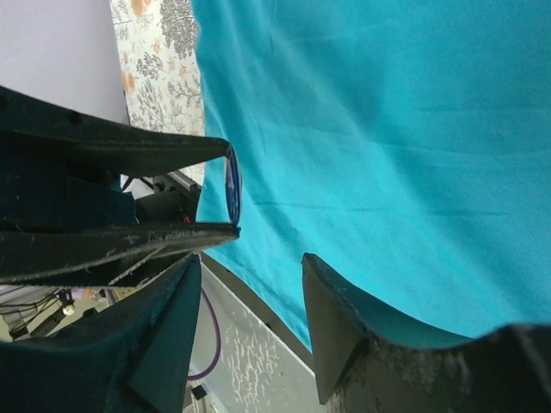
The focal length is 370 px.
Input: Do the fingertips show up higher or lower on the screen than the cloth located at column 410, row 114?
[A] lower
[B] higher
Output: A
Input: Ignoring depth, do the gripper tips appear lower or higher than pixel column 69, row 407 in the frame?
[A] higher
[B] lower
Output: A
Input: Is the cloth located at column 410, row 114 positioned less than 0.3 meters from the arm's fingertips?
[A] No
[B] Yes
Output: B
